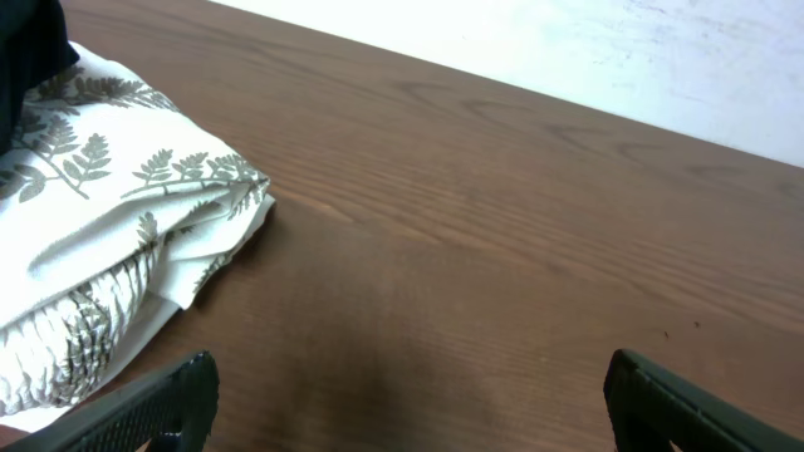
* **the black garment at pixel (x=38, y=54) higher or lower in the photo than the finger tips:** higher
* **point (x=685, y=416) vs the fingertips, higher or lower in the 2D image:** lower
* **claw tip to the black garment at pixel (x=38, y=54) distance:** 0.19 m
